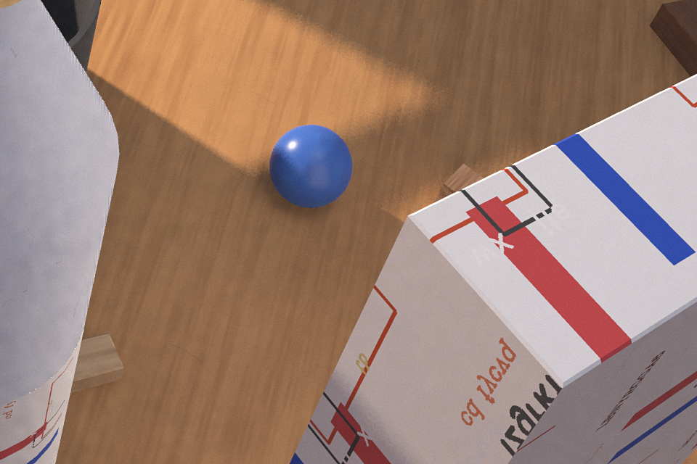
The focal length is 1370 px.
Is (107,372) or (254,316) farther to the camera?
(254,316)

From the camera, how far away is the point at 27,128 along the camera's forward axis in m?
0.351

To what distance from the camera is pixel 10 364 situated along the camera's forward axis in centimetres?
40.5

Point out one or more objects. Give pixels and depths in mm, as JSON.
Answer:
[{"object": "ball", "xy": [311, 166], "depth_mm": 681}]

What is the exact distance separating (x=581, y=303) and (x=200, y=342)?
355 millimetres

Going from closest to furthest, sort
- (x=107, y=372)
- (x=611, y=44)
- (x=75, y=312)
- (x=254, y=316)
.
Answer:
1. (x=75, y=312)
2. (x=107, y=372)
3. (x=254, y=316)
4. (x=611, y=44)

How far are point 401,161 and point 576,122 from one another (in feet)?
0.406

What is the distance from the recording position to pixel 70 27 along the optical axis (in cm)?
69.7

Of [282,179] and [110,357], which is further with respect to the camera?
[282,179]

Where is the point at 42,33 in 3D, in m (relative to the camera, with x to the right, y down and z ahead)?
(-0.078, -0.051, 0.349)

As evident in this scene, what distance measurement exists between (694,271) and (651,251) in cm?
1.1

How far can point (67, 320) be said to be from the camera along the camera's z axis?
41.3 centimetres

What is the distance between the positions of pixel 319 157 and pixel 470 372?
14.61 inches

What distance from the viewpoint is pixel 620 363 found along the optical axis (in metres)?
0.320

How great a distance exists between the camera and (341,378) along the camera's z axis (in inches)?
14.36

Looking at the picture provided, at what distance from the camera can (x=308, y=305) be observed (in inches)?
26.54

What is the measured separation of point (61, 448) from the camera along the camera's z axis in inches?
23.25

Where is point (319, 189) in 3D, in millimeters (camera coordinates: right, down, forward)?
(-15, -21, 686)
